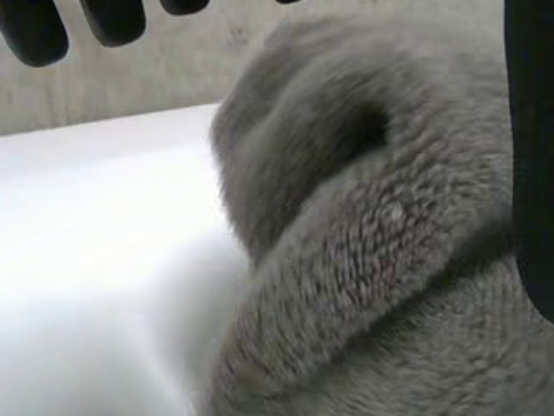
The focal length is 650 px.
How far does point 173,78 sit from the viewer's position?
724mm

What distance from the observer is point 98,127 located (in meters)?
0.67

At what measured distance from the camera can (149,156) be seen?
61.0 centimetres

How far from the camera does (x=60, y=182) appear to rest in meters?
0.56

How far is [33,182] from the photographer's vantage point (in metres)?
0.56

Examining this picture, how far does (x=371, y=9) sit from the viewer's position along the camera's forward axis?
0.83 metres

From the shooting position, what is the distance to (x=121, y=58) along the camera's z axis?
2.258 ft

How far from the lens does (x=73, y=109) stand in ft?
2.23

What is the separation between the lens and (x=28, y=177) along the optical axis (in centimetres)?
56.4
